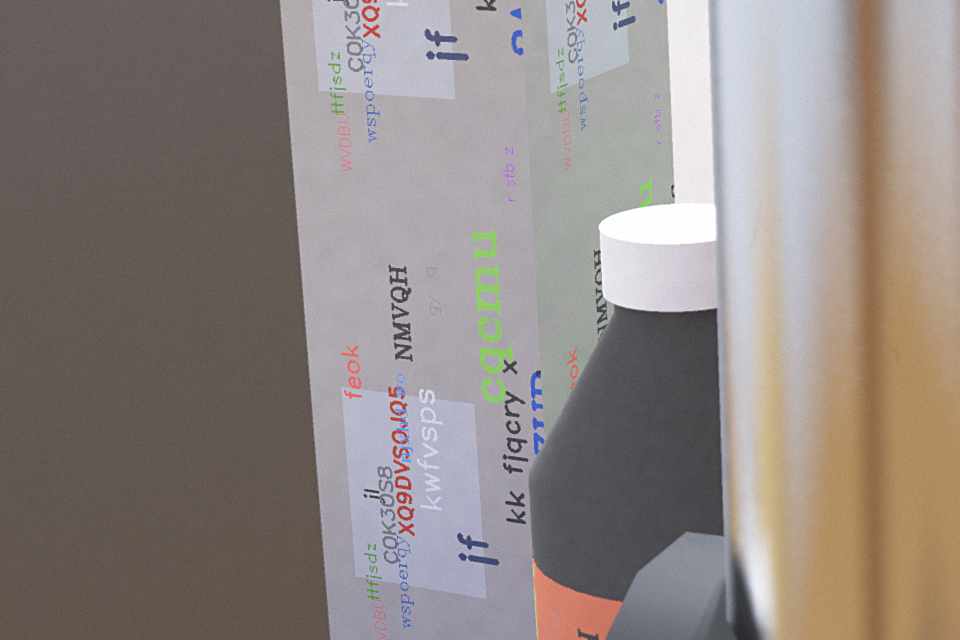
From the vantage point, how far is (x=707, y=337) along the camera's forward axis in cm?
51.3

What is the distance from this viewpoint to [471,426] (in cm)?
64.0

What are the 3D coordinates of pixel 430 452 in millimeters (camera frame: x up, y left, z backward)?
(-31, 12, -649)

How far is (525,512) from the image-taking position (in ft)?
2.10

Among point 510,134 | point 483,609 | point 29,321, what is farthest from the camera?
point 29,321

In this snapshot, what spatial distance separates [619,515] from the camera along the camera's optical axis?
0.51 metres

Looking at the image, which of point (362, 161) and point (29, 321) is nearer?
point (362, 161)

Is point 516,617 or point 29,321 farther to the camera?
point 29,321

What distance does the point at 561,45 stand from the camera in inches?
24.41

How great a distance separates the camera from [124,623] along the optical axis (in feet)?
7.57

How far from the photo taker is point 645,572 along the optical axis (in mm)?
351

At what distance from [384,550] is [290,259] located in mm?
1611

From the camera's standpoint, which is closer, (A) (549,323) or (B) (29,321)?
(A) (549,323)

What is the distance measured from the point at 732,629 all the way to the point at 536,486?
7.45 inches

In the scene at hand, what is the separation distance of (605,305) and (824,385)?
1.111 ft

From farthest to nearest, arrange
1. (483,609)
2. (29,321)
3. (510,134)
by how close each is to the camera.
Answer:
1. (29,321)
2. (483,609)
3. (510,134)

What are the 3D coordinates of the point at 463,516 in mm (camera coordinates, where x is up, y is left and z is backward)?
(-46, 4, -649)

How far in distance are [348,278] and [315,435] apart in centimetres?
4.3

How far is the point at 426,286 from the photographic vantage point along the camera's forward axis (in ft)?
2.09

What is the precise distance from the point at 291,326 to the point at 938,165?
1.99 metres

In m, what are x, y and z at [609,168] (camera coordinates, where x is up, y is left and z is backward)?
(0.035, -0.030, -0.645)

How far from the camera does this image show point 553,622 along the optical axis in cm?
52.8

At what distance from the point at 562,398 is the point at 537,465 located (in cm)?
10.5
